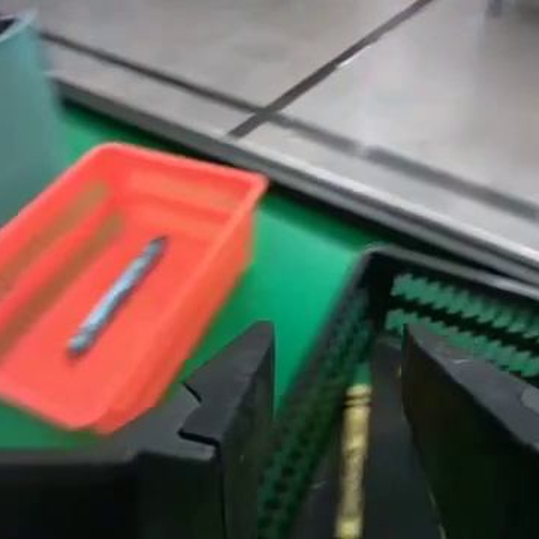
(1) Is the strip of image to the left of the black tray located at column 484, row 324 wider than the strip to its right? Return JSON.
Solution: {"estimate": "yes"}
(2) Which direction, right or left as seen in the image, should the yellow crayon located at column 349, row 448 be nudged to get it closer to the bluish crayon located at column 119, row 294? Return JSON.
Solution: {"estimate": "left"}
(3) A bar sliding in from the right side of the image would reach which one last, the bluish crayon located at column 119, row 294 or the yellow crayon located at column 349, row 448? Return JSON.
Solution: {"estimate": "the bluish crayon"}
